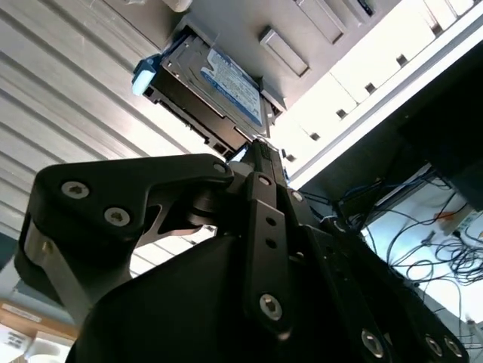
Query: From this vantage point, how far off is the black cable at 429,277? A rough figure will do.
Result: 1526 mm
